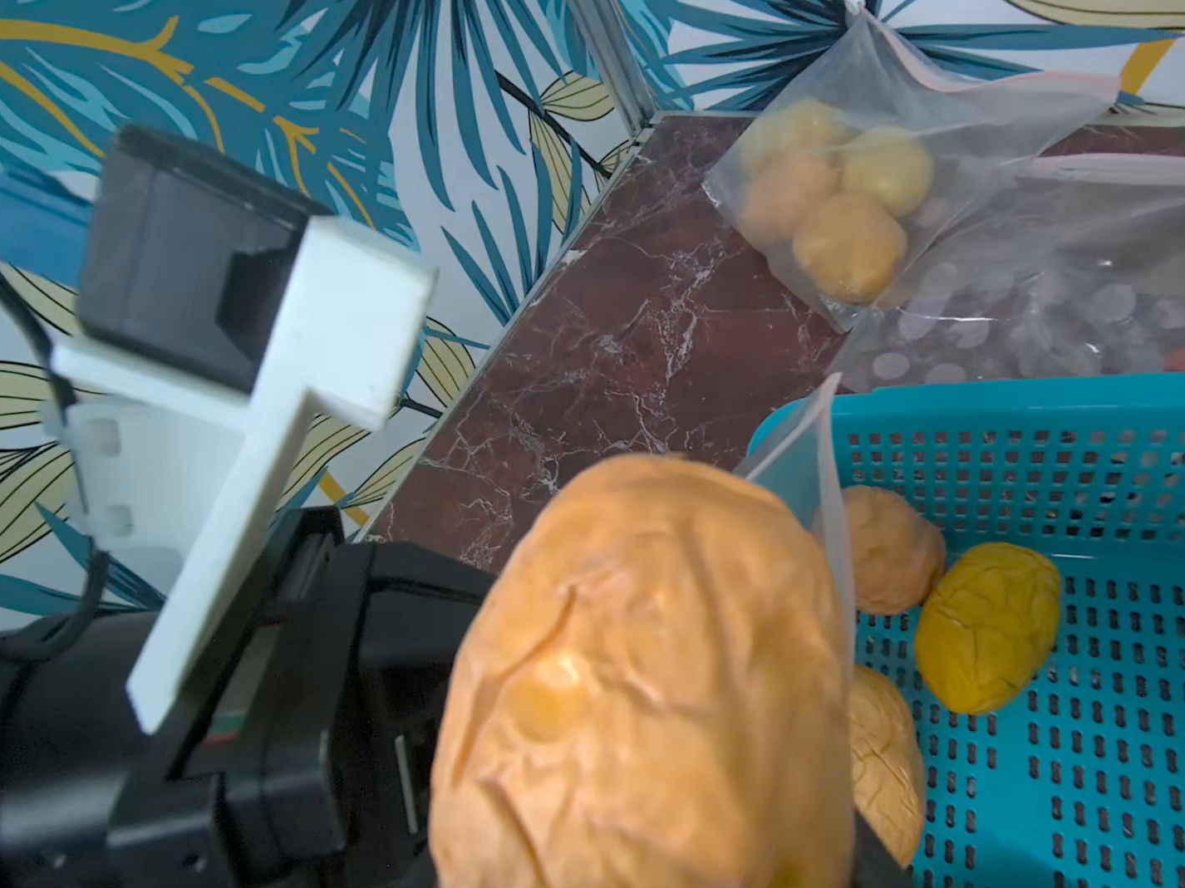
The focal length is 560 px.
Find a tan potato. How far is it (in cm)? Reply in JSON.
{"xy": [641, 828], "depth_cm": 6.0}
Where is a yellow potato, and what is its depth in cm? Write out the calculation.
Pixel: (990, 620)
Endpoints: (944, 703), (1031, 551)
Size in pixels = sqrt((1031 - 944)**2 + (703 - 551)**2) = 175 px
Physical size ~ 8.4 cm
Depth = focal length * physical size / size in pixels = 560 * 8.4 / 175 = 26.9 cm
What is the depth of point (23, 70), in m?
0.372
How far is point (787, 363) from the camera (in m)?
0.455
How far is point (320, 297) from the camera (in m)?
0.089
